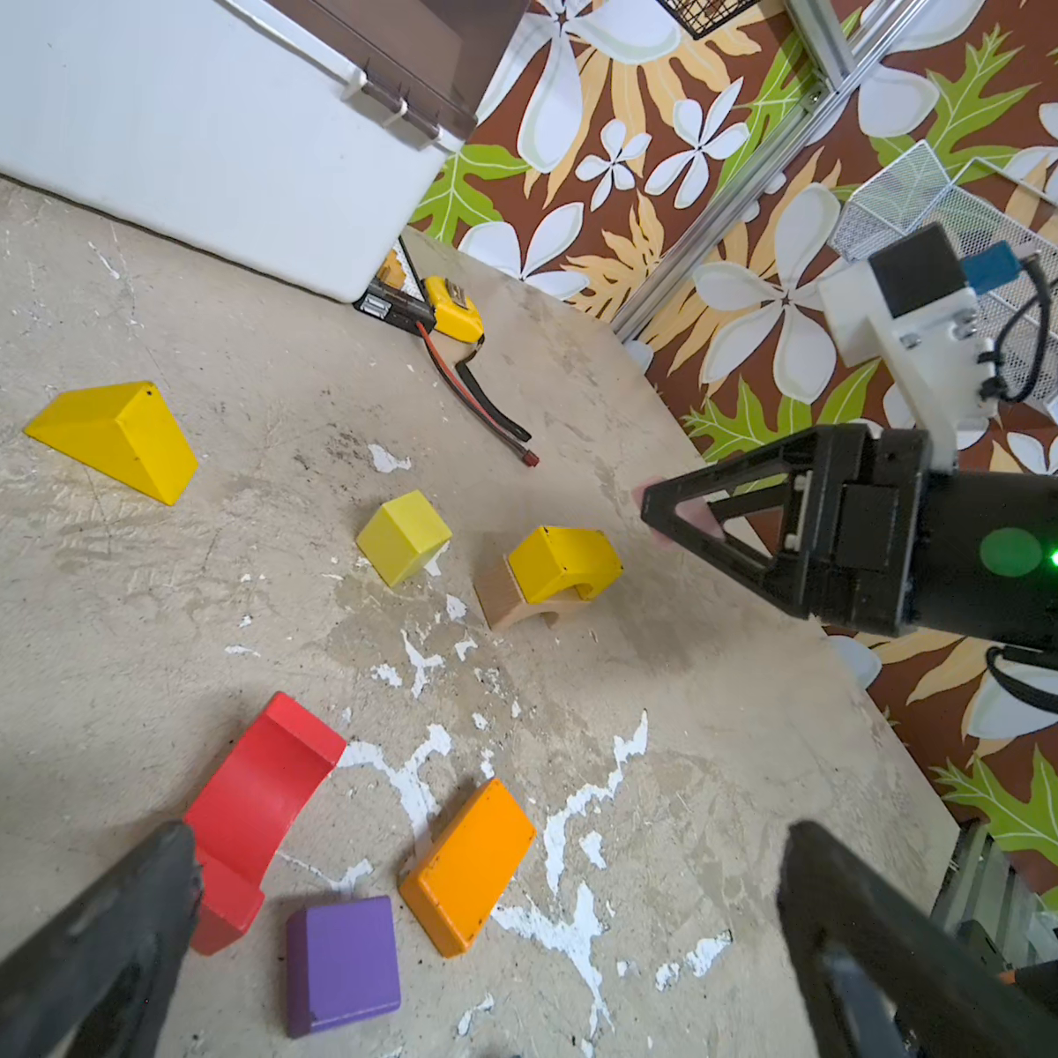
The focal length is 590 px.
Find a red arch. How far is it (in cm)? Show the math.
Pixel: (258, 806)
Endpoints: (196, 799), (281, 843)
Size in the image = sqrt((281 - 196)**2 + (843 - 799)**2) = 96 px
Physical size ~ 3.0 cm
Distance from the camera = focal length * physical size / size in the image = 590 * 3.0 / 96 = 18.4 cm
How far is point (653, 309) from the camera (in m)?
0.926
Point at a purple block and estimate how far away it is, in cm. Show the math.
Pixel: (342, 960)
Endpoints: (285, 972), (398, 960)
Size in the image = sqrt((398 - 285)**2 + (972 - 960)**2) = 114 px
Physical size ~ 3.4 cm
Distance from the camera = focal length * physical size / size in the image = 590 * 3.4 / 114 = 17.6 cm
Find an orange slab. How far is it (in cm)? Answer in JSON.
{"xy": [469, 866], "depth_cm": 22.5}
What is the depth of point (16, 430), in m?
0.228
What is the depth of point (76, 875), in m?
0.165
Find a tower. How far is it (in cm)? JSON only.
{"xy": [563, 564], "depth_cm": 30.3}
